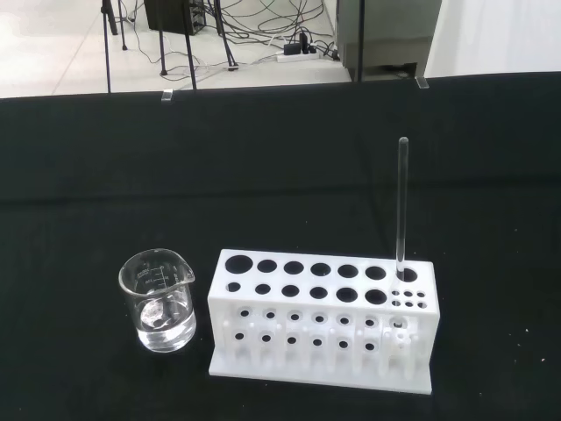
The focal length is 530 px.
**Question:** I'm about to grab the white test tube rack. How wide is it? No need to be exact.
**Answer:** Approximately 5 in.

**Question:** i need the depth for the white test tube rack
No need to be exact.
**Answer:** Approximately 22 in.

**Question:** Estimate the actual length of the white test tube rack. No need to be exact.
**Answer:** Approximately 9 in.

